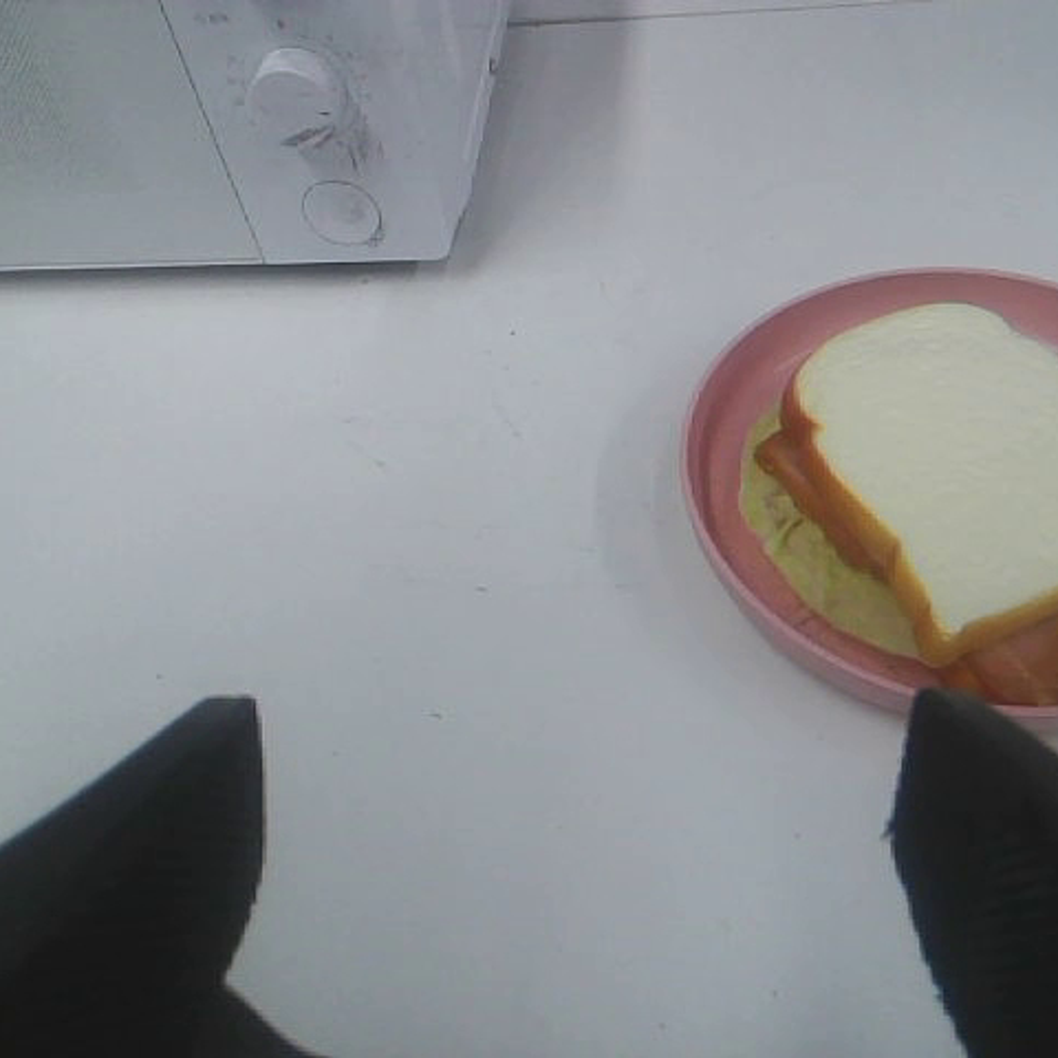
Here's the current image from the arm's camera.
**Question:** Let's figure out how wide the round button at (x=338, y=208) is. In inches, please.
**Answer:** 1.4

**Question:** Of the sandwich and the round button at (x=338, y=208), which has the smaller depth?
**Answer:** sandwich

**Question:** Camera distance of the white microwave (inches)?
**Answer:** 19.1

**Question:** Say how far the sandwich at (x=948, y=494) is from the white microwave at (x=58, y=133). In inches, please.
**Answer:** 15.8

